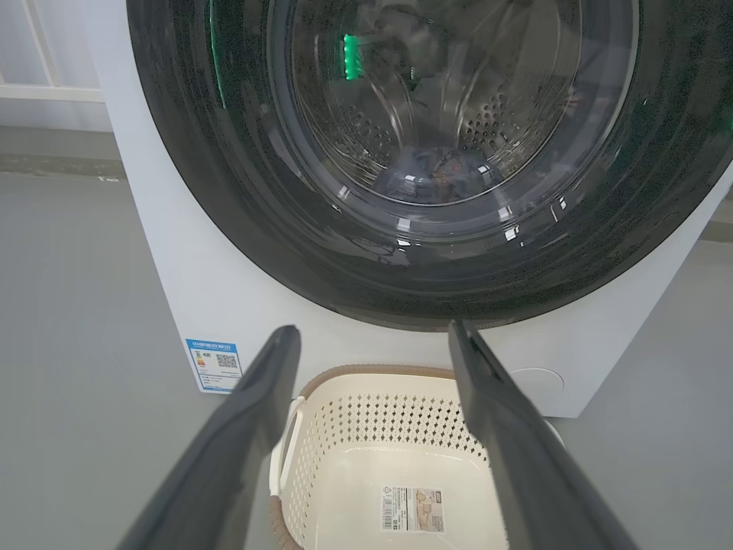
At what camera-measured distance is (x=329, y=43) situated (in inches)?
12.07

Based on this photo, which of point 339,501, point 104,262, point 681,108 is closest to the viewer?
point 681,108

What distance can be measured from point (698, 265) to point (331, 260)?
3.663 ft

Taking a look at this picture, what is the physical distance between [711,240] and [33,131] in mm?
2154

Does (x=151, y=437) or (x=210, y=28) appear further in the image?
(x=151, y=437)

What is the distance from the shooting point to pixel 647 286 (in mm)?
397

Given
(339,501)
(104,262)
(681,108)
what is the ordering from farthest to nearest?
(104,262), (339,501), (681,108)

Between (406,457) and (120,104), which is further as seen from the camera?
(406,457)

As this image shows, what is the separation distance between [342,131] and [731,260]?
1.266 meters

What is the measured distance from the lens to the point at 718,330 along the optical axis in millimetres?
748

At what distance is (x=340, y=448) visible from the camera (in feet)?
1.693

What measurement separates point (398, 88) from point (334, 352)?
0.324m

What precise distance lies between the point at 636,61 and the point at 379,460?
0.516 metres

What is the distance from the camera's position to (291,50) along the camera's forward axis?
0.988ft

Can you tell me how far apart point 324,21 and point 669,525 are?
68.2cm

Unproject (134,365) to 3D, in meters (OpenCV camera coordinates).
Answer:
(-0.376, 0.147, 0.619)

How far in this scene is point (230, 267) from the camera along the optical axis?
16.45 inches

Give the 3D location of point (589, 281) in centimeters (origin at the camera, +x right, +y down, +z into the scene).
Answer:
(21.4, 0.7, 34.8)

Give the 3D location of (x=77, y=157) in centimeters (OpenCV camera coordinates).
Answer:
(-80.6, -32.7, 104.5)

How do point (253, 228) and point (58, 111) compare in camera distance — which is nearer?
point (253, 228)

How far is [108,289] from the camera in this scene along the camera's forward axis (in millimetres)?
760

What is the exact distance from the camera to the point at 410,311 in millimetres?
390

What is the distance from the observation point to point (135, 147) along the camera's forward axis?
344 millimetres
